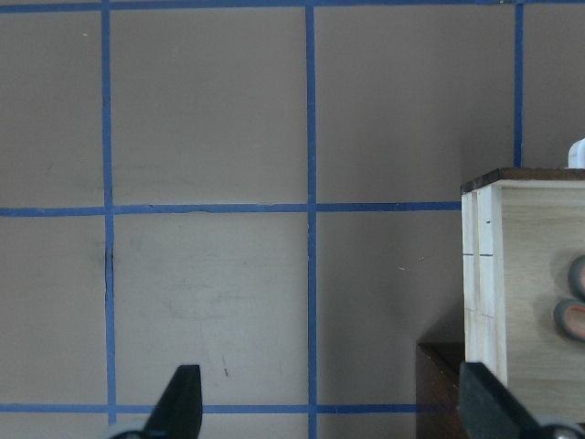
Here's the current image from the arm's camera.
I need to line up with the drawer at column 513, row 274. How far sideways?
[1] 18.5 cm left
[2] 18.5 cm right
[2] 18.5 cm right
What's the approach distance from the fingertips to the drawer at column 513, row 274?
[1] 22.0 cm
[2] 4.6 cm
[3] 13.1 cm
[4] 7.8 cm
[1] 22.0 cm
